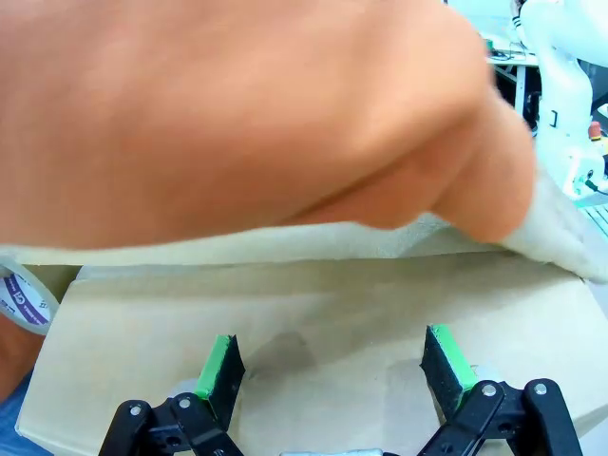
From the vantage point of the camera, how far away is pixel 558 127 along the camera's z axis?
515 millimetres

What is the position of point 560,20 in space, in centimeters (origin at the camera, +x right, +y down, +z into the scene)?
(45.4, -41.0, 40.5)

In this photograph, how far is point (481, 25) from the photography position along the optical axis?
2.532 metres

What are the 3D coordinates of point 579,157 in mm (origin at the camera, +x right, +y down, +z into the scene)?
(528, -174, 515)

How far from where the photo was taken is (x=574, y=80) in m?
0.458

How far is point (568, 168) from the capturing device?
0.535 m

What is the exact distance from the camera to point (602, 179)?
531 mm

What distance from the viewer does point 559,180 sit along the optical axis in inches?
22.14

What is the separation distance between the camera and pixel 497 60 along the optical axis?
136.0 centimetres

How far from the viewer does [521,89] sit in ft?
4.697

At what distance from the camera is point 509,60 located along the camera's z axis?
133.6 cm
